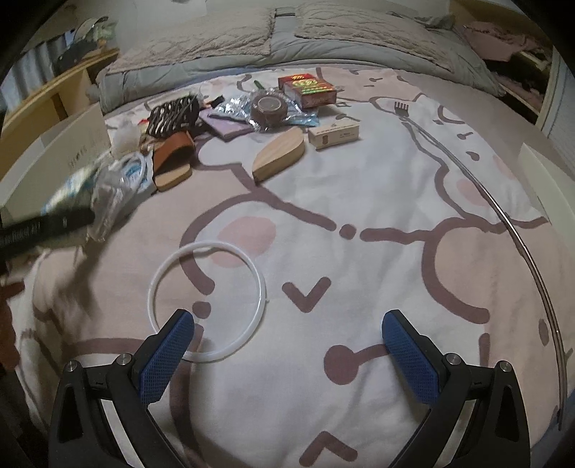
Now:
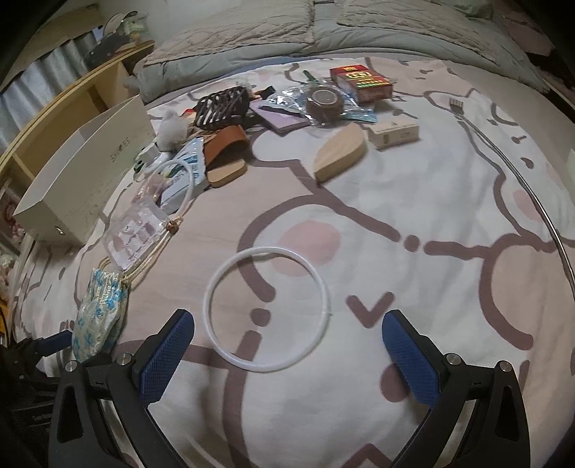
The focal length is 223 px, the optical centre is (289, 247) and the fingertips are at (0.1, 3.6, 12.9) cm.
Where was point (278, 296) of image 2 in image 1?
[216, 288]
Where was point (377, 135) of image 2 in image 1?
[316, 136]
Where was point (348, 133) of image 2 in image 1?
[288, 136]
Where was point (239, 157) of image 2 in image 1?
[185, 162]
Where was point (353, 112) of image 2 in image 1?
[296, 117]
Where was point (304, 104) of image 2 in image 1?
[249, 111]
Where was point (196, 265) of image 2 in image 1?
[141, 263]
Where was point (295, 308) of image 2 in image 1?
[233, 298]
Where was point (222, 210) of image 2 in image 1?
[167, 211]
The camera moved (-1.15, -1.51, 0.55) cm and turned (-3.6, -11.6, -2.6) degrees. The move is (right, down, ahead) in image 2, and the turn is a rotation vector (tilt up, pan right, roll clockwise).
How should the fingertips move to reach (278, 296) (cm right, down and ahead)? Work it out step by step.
Same point in image 1: (216, 288)
Lens distortion: small
With the camera's turn undone = (216, 288) rotated by (3.6, 11.6, 2.6) degrees = (263, 270)
Parallax in y = 270 − 296 = -26 px
Pixels from centre = 270 − 247 = 23 px
Depth = (focal length × move down − pixels from centre × move ahead) ÷ parallax = (223 × (-1.51) − 23 × 0.55) ÷ (-26) = (-336.73 − 12.65) ÷ (-26) = -349.38 ÷ (-26) = 13.4 cm
Right of the camera = (x − centre x) × depth ÷ focal length = (278 − 289) × 13.4 ÷ 223 = -0.7 cm
Down from the camera = (y − centre y) × depth ÷ focal length = (296 − 247) × 13.4 ÷ 223 = 2.9 cm
Offset = (right, down, depth) − fingertips = (-0.7, 2.9, 13.4) − (0.1, 3.6, 12.9) = (-0.8, -0.7, 0.5) cm
Between the fingers? maybe
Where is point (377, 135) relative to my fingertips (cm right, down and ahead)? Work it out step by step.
Same point in image 1: (316, 136)
Lens distortion: too large to triangulate
Depth ≈ 18.2 cm
Right of the camera ≈ 8.4 cm
Down from the camera ≈ -10.8 cm
Offset = (right, down, depth) − fingertips = (8.4, -10.8, 18.2) − (0.1, 3.6, 12.9) = (8.3, -14.4, 5.3) cm
Between the fingers? no
